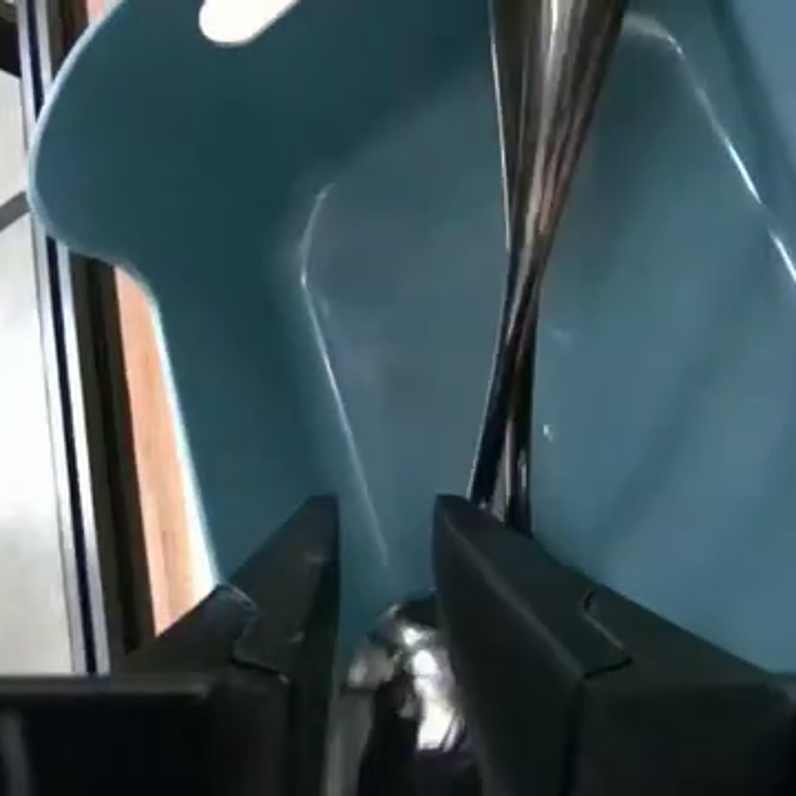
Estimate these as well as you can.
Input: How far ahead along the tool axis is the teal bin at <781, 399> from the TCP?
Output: 1.1 inches
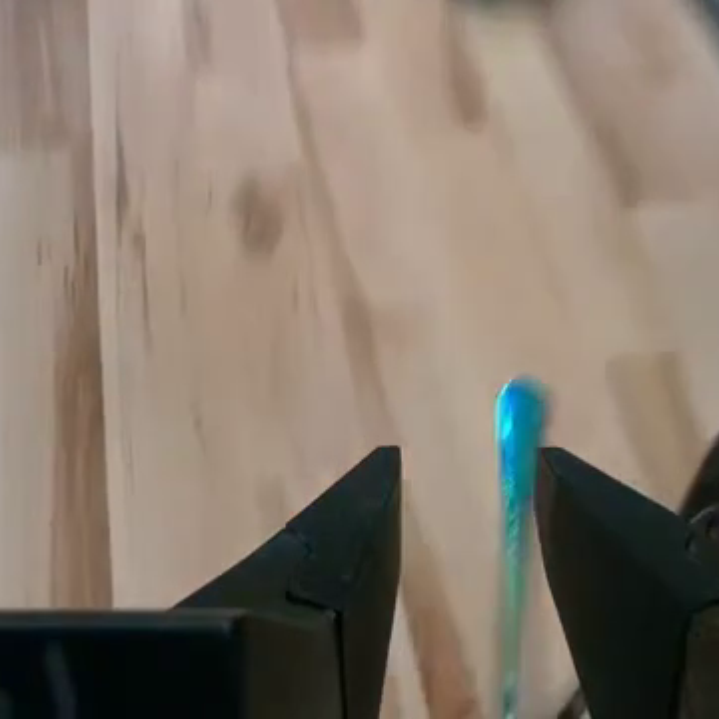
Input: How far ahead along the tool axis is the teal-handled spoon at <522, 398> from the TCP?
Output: 5.0 inches
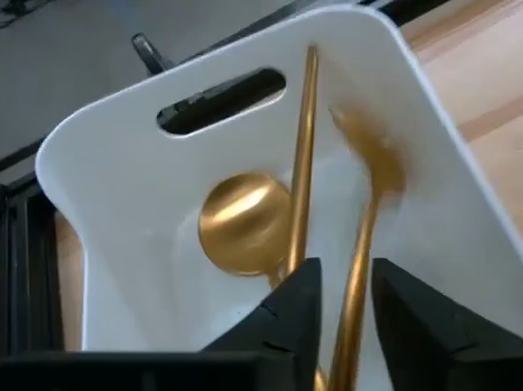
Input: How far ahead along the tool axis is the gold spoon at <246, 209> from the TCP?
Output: 2.5 inches
